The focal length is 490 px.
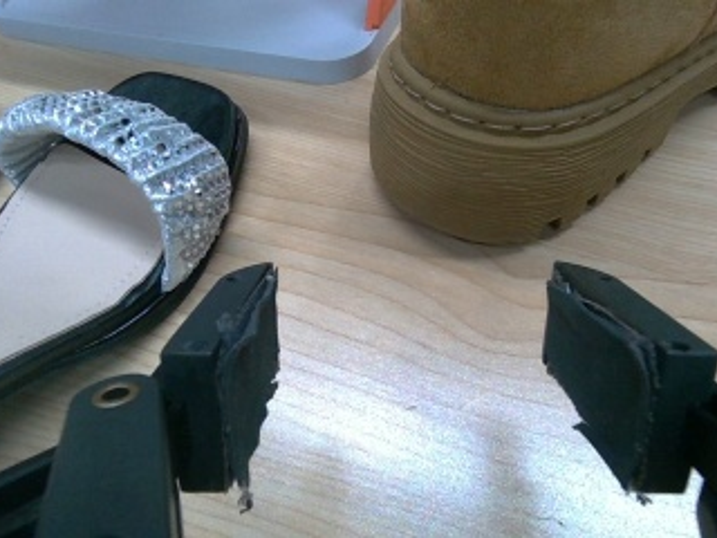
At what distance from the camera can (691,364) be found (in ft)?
0.214

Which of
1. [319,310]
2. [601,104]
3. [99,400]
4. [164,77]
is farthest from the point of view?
[164,77]

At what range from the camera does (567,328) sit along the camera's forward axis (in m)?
0.090

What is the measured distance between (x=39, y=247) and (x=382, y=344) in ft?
0.391

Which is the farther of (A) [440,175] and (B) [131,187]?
(B) [131,187]

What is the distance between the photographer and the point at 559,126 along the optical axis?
13.4cm

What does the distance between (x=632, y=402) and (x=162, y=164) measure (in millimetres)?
131

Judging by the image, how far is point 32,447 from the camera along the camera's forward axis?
143 mm

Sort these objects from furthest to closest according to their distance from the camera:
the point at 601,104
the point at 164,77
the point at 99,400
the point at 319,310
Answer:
1. the point at 164,77
2. the point at 319,310
3. the point at 601,104
4. the point at 99,400

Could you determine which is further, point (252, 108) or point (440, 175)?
point (252, 108)

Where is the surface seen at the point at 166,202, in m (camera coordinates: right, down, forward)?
(-0.055, -0.019, 0.141)

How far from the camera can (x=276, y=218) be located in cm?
18.6

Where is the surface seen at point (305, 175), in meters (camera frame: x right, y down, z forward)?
(-0.021, -0.038, 0.198)

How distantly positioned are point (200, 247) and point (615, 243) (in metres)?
0.139

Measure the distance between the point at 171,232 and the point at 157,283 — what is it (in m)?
0.020

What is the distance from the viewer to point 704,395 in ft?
0.218

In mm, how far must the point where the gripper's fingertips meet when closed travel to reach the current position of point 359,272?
57

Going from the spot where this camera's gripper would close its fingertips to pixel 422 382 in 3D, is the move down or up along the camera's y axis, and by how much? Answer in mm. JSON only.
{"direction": "down", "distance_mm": 27}

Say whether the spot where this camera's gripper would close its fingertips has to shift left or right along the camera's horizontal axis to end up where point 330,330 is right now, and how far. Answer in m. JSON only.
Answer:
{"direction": "left", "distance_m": 0.021}

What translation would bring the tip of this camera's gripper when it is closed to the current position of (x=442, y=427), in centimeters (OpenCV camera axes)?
(1.2, 3.8, 2.3)

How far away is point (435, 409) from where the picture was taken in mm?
138

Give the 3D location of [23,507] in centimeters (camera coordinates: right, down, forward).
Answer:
(-4.2, 3.0, 6.1)

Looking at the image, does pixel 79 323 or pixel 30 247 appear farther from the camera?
pixel 30 247

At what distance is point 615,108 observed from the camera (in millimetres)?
139

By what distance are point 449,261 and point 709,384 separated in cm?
10.5

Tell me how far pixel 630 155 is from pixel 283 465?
0.149 meters

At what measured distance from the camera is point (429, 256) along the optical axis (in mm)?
169
